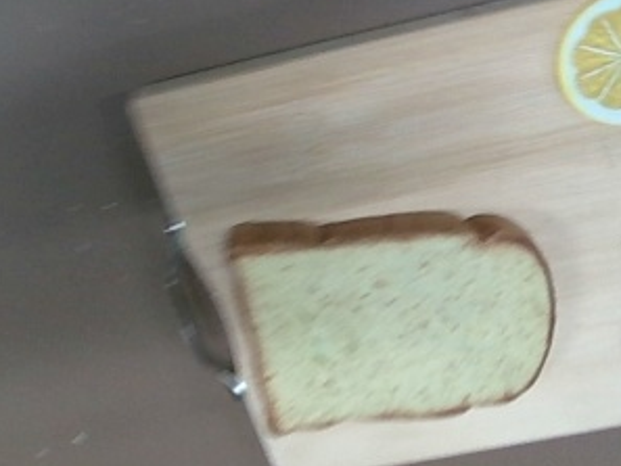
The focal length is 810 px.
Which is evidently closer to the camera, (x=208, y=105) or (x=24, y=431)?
(x=208, y=105)

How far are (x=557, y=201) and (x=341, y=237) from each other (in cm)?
9.8

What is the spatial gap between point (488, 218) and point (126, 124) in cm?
16.7

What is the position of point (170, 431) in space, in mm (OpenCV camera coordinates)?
(-78, 110, 454)

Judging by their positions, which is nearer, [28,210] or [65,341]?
[28,210]

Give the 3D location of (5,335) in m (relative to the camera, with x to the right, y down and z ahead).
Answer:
(-0.157, 0.053, 0.422)

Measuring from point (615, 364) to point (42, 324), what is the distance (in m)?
0.29

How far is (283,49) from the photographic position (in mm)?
338

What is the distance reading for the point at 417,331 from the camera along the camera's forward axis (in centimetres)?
38.2

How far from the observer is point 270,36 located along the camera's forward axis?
33.5 cm

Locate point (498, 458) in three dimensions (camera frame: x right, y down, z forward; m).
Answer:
(0.107, 0.128, 0.460)

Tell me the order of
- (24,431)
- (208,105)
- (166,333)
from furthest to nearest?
(24,431), (166,333), (208,105)

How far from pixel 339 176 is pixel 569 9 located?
0.12 metres

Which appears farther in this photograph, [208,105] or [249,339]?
[249,339]

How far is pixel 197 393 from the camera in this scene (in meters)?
0.44

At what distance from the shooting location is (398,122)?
0.34m

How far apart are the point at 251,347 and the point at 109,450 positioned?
0.410 ft

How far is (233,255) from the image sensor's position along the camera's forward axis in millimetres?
364

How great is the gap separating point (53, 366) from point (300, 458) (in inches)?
5.58

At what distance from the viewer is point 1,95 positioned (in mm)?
351

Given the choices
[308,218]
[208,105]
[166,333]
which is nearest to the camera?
[208,105]

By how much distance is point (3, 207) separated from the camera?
381mm

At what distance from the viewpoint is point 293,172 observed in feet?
1.18
